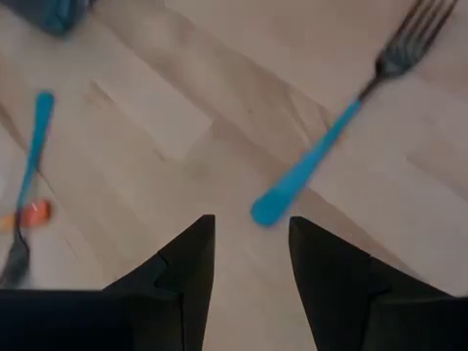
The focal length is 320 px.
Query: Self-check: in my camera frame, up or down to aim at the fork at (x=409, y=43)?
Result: up
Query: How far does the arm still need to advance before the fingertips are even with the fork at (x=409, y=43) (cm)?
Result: approximately 11.3 centimeters
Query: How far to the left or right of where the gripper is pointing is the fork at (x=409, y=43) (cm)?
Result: 10.0 centimeters right
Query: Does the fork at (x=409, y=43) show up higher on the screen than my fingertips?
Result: yes
